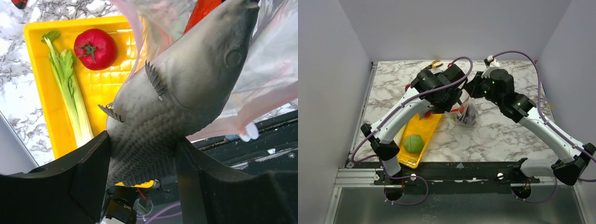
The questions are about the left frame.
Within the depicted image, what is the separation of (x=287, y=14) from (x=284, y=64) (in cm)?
8.9

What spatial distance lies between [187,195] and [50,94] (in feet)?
1.375

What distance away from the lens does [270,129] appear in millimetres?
407

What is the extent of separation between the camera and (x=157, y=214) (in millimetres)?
535

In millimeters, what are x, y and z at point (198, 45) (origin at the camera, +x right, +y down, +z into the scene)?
(25, -33, 91)

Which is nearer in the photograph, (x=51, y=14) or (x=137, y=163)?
(x=137, y=163)

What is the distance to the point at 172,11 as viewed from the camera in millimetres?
363

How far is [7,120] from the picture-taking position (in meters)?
0.519

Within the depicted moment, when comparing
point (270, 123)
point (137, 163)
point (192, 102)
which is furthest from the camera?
point (270, 123)

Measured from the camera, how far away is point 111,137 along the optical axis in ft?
0.436

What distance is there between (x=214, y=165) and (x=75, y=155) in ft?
0.219

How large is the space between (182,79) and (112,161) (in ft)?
0.281

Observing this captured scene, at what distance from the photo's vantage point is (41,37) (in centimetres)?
38.4

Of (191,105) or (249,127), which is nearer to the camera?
(191,105)

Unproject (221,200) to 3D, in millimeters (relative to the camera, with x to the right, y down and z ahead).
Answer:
(22, 26, 53)

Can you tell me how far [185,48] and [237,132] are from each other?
379 millimetres

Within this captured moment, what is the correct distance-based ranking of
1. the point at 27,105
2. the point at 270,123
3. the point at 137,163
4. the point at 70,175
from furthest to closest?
the point at 27,105 > the point at 270,123 > the point at 137,163 > the point at 70,175

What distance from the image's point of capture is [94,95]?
446 millimetres

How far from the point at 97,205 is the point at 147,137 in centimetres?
5.1

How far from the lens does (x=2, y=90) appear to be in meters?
0.487

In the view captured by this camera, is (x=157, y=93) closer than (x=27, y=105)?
Yes

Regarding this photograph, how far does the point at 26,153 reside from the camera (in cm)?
56.2

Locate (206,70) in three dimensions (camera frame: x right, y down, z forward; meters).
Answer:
(0.029, -0.021, 0.093)
